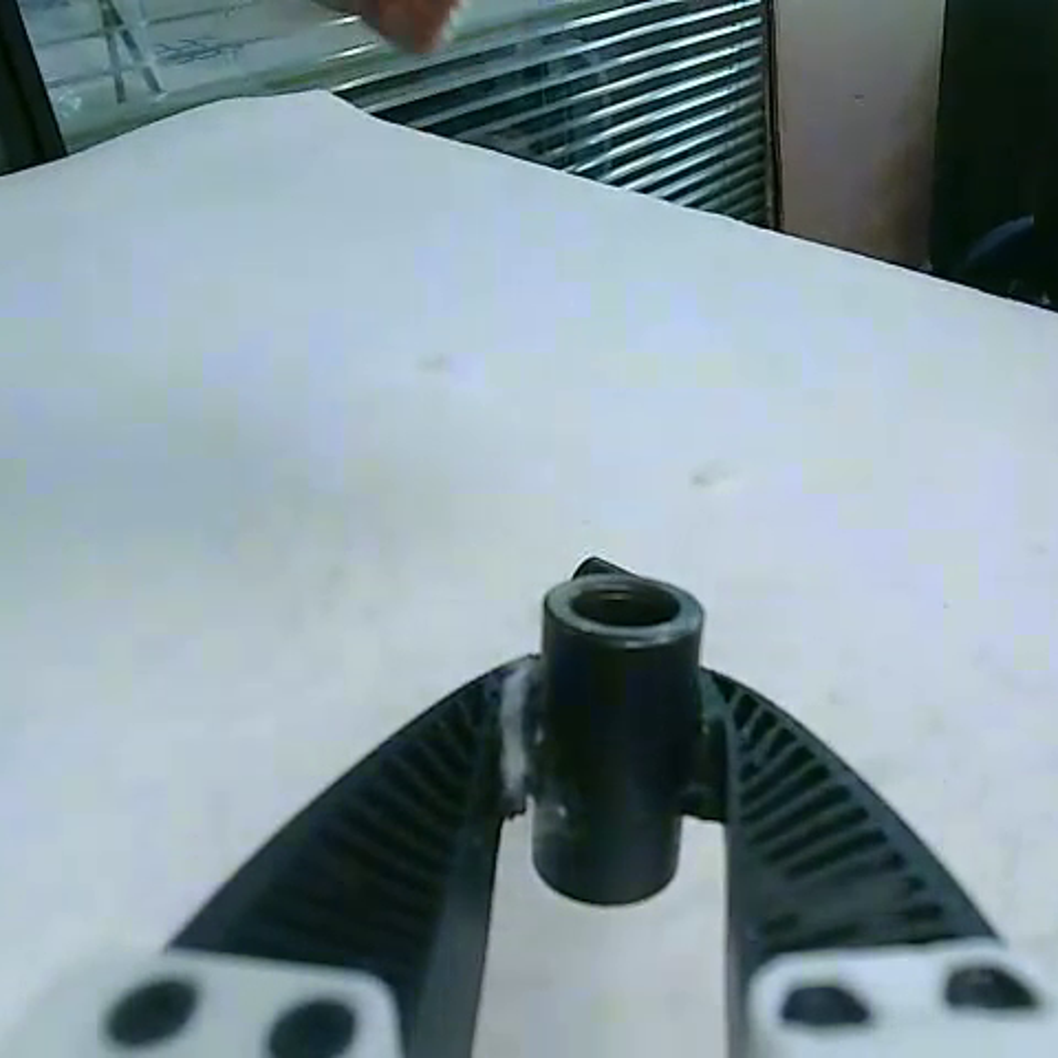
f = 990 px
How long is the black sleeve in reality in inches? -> 1.7 in
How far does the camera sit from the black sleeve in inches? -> 4.7 in
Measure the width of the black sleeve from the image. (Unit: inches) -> 0.9 in
